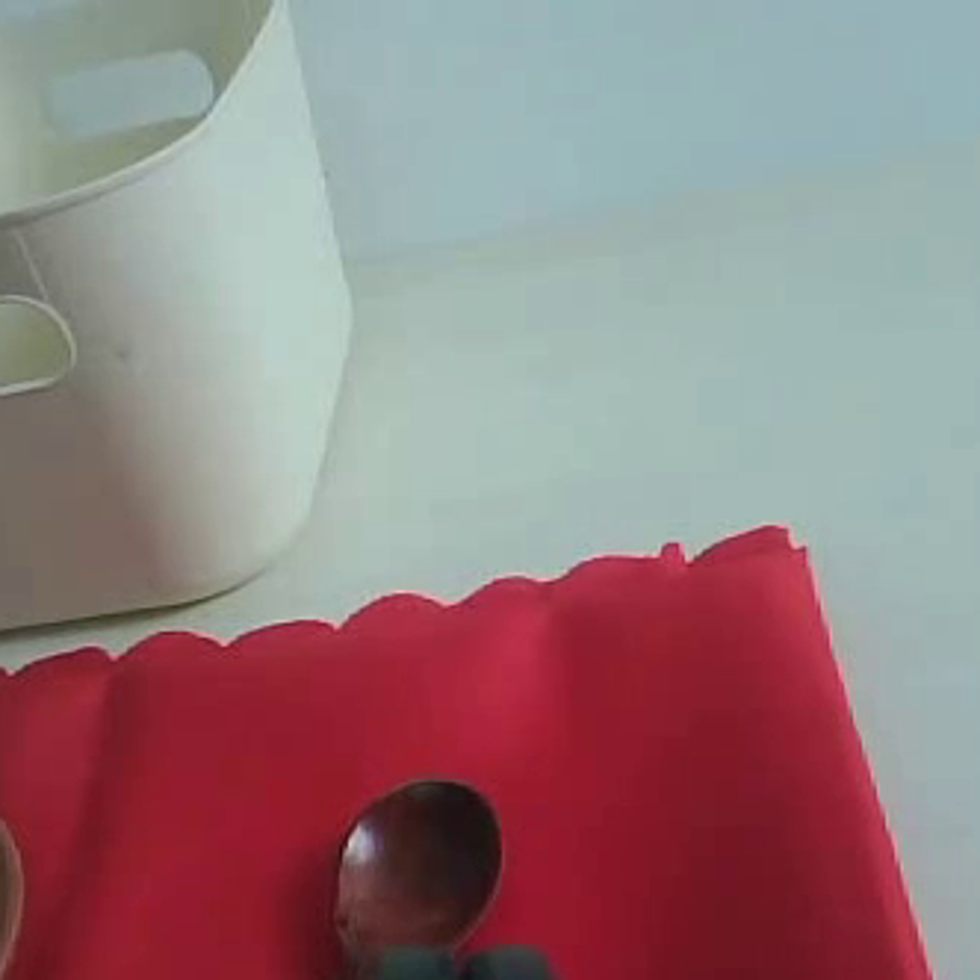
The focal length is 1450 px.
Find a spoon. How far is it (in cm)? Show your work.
Pixel: (423, 863)
Opposite edges: (337, 878), (500, 878)
Size in pixels = 500 - 337 = 163 px
True size ≈ 4.0 cm
Distance = focal length · true size / size in pixels = 1450 · 4.0 / 163 = 35.6 cm
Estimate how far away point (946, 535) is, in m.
0.426
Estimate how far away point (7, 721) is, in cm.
44.7
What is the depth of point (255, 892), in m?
0.367
